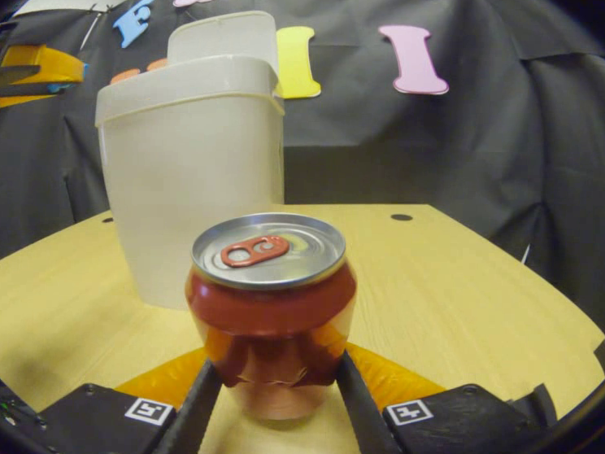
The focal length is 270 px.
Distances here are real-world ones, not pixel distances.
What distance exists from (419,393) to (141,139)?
29.3 cm

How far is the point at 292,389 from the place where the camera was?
0.302ft

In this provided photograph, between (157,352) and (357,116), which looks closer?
(157,352)

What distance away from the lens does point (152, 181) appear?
21.7 centimetres

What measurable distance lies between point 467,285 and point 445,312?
8.0 cm

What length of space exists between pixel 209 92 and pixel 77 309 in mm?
348

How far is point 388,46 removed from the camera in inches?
21.43

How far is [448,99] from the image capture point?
564 mm

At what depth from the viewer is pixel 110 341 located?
195 millimetres

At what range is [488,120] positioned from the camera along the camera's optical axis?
1.817 ft

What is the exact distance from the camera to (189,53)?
1.033 feet

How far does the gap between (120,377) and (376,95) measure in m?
0.816

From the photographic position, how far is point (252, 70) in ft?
0.631

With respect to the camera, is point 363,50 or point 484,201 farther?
point 484,201

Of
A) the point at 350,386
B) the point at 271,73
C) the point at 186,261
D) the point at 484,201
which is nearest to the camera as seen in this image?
the point at 350,386

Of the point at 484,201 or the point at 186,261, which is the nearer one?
the point at 186,261

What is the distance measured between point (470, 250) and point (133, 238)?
521mm

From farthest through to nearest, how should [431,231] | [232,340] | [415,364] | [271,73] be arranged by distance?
[431,231] → [271,73] → [415,364] → [232,340]

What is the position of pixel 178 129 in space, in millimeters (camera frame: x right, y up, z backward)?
(-110, 101, -199)

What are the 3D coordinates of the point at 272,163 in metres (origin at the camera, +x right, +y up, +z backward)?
(-0.030, 0.073, -0.255)

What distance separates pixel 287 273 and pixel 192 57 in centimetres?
45.7

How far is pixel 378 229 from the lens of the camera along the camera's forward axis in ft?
1.737

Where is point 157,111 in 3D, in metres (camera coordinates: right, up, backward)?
(-0.131, 0.123, -0.190)
